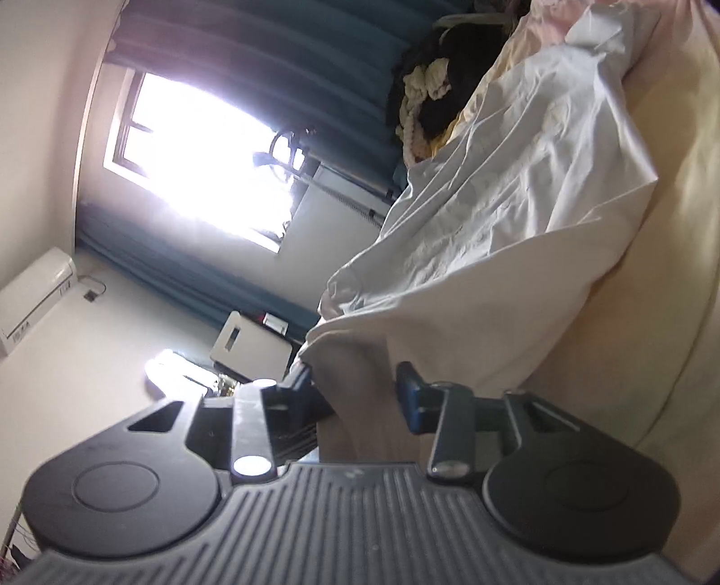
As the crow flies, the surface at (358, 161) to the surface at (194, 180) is 1.05 m.
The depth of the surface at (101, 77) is 1.39 m.
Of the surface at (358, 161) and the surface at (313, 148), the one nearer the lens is the surface at (313, 148).
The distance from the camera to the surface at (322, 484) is 0.05 m.
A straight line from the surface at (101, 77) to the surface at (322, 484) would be 2.53 m long.
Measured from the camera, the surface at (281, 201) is 1.90 m away.
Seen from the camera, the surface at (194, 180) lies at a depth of 1.84 m.
